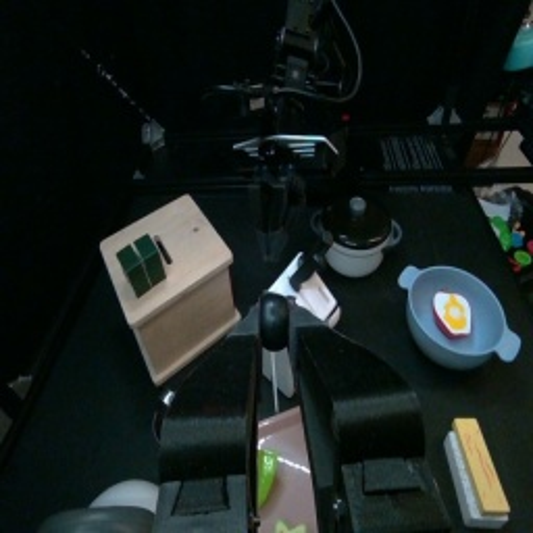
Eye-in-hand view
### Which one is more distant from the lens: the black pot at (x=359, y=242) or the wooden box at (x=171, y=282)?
black pot

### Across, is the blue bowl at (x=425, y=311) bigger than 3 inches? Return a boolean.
true

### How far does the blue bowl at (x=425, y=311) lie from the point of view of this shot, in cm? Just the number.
47.0

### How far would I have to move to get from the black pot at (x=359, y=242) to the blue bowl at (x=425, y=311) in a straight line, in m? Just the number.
0.121

